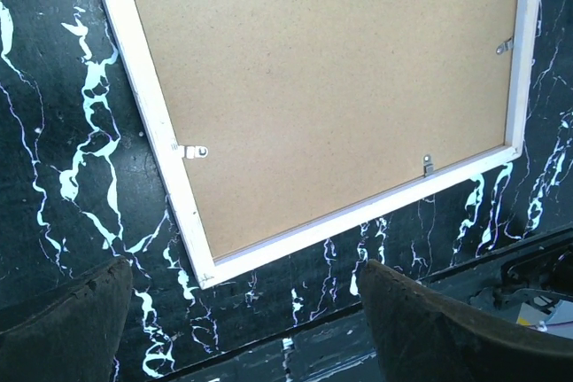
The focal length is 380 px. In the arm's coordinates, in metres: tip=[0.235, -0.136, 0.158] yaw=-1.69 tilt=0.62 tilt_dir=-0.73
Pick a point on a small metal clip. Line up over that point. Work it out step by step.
Small metal clip: at (190, 152)
Where the gripper would land: (176, 178)
Error right in the picture ≈ 0.012 m
Error up in the picture ≈ 0.016 m
Picture right, in the arm's axes = (cos(yaw), sin(yaw)) = (cos(-1.69), sin(-1.69)) = (-0.119, -0.993)
Picture up, in the arm's axes = (-sin(yaw), cos(yaw)) = (0.993, -0.119)
Move = error right × picture right + error up × picture up = 0.012 × (-0.119, -0.993) + 0.016 × (0.993, -0.119) = (0.014, -0.014) m
Goal = tip + move = (0.235, -0.136) + (0.014, -0.014) = (0.249, -0.150) m
Length of the move = √(0.014² + (-0.014)²) = 0.01980 m
Already lined up (within 0.02 m)? 0.01980 < 0.02, so yes
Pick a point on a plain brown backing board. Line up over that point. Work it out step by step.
Plain brown backing board: at (321, 89)
Where the gripper would land: (176, 178)
Error right in the picture ≈ 0.112 m
Error up in the picture ≈ 0.055 m
Picture right, in the arm's axes = (cos(yaw), sin(yaw)) = (cos(-1.69), sin(-1.69)) = (-0.119, -0.993)
Picture up, in the arm's axes = (-sin(yaw), cos(yaw)) = (0.993, -0.119)
Move = error right × picture right + error up × picture up = 0.112 × (-0.119, -0.993) + 0.055 × (0.993, -0.119) = (0.041, -0.118) m
Goal = tip + move = (0.235, -0.136) + (0.041, -0.118) = (0.276, -0.254) m
Length of the move = √(0.041² + (-0.118)²) = 0.125 m
Already lined up (within 0.02 m)? 0.125 ≥ 0.02, so no
